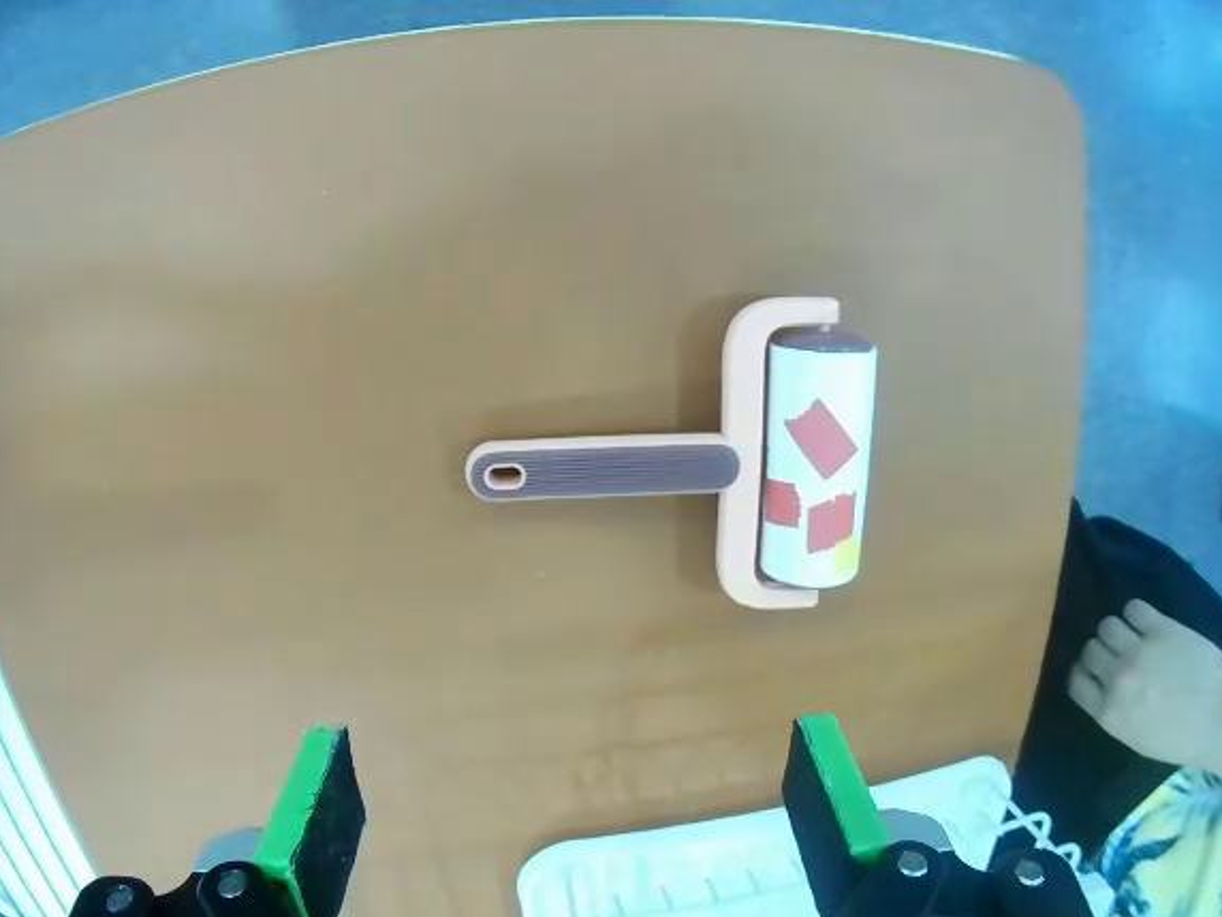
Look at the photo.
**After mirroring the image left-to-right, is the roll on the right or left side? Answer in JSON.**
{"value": "left"}

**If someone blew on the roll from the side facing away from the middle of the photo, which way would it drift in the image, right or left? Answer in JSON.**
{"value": "left"}

